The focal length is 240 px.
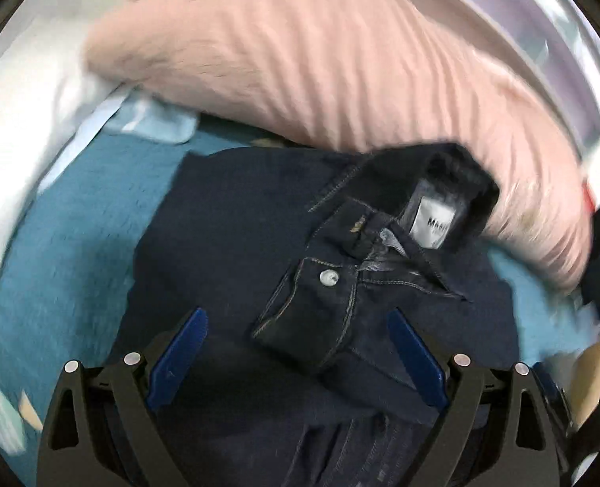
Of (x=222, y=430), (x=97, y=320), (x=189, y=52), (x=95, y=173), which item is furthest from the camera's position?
(x=95, y=173)

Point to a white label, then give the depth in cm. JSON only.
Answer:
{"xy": [434, 220], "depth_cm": 20.1}

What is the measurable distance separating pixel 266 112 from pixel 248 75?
4.5 cm

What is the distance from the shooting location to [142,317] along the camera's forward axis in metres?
0.13

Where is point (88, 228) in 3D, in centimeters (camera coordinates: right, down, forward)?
(-18.1, -1.3, 15.0)

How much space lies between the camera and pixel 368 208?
18.9cm

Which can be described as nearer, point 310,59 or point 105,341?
point 105,341

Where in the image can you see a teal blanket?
[68, 240]

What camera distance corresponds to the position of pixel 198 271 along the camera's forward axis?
6.00 inches

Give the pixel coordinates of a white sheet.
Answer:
(24, 117)

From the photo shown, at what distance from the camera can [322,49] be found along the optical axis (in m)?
0.15

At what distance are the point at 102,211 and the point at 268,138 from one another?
0.619 ft

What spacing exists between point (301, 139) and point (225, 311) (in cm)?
18.2

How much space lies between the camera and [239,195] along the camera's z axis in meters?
0.18

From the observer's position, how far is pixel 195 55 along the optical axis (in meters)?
0.15

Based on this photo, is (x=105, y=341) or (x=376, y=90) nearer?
(x=105, y=341)

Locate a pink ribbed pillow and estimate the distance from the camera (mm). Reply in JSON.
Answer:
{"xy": [317, 78], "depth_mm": 170}

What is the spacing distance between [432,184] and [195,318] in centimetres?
20.5

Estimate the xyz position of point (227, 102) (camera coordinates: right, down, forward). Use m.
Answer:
(-0.070, -0.137, 0.200)

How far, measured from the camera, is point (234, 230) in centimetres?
17.1

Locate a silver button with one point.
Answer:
[329, 279]

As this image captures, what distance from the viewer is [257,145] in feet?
0.82
